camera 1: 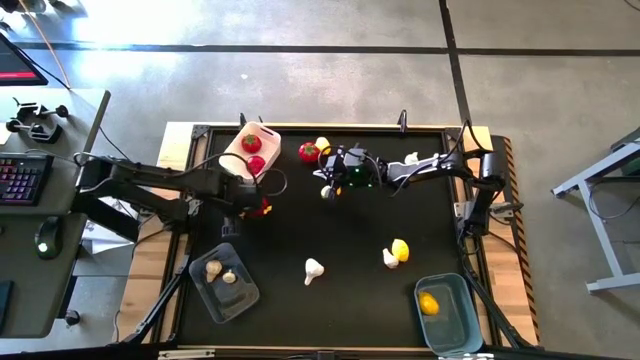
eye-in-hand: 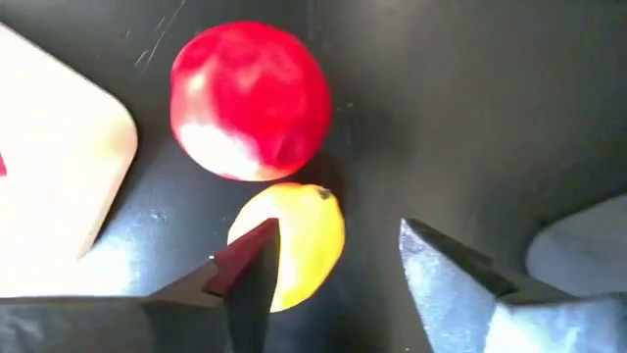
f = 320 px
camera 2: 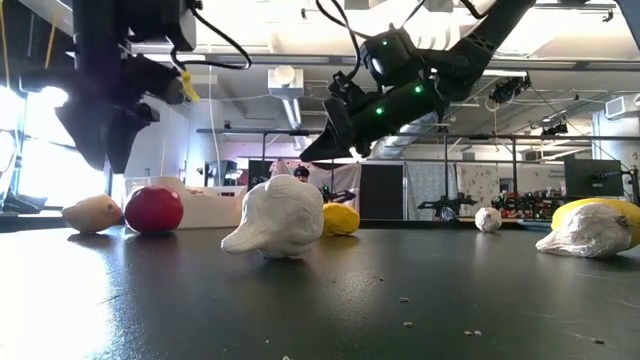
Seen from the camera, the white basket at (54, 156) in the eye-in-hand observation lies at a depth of 17.5 centimetres.
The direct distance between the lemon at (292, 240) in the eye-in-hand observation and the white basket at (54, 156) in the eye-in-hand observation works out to 14.6 centimetres.
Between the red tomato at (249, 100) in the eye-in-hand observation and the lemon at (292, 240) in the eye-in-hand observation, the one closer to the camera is the red tomato.
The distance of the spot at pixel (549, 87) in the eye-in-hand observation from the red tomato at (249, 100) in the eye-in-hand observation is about 14.4 centimetres.
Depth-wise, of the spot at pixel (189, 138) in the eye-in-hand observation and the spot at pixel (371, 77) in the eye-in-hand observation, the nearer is the spot at pixel (189, 138) in the eye-in-hand observation.
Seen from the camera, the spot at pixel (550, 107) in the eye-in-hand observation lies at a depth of 15.5 centimetres.
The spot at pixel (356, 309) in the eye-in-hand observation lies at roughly 20.1 centimetres from the camera.
